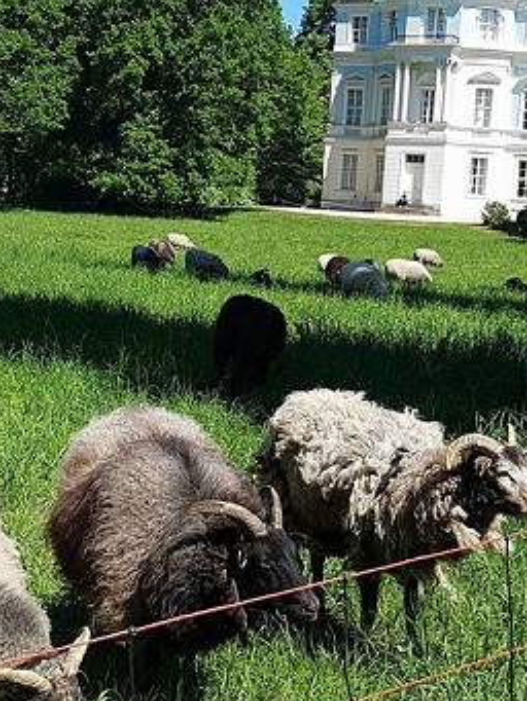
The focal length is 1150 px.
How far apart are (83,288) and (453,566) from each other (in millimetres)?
12454

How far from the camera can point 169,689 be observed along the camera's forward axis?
15.8 ft

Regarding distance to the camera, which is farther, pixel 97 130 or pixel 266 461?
pixel 97 130

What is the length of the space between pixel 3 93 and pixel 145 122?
18.2 ft

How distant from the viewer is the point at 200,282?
20.4 m

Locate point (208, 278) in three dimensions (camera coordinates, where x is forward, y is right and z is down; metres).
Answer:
(21.98, -1.04, -1.38)

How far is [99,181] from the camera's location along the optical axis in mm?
44702

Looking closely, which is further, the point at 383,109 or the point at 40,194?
the point at 383,109

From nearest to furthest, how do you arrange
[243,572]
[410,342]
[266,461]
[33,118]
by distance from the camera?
[243,572], [266,461], [410,342], [33,118]

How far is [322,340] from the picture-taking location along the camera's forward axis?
1320 cm

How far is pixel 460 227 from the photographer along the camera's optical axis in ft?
174

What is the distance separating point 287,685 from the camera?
4861 mm

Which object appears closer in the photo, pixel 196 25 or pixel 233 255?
pixel 233 255

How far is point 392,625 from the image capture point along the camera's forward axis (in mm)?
5851

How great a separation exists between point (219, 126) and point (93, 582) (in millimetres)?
43217

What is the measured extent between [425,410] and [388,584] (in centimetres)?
379

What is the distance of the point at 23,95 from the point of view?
42.4m

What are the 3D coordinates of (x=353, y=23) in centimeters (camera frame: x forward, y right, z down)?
(6761, 526, -1923)

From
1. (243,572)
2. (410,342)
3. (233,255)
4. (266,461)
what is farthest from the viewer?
(233,255)

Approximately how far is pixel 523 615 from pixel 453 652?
0.54m

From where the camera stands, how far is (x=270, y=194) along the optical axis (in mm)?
71035

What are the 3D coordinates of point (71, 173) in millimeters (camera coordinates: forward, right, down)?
(46313, -7770, -7147)

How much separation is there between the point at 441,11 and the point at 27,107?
28889 millimetres
